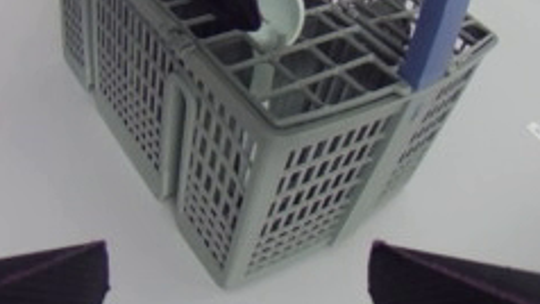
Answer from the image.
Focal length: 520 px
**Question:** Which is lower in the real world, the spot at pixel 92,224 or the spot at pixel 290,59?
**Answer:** It's the spot at pixel 92,224.

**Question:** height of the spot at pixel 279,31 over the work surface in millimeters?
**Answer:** It's 126 mm up.

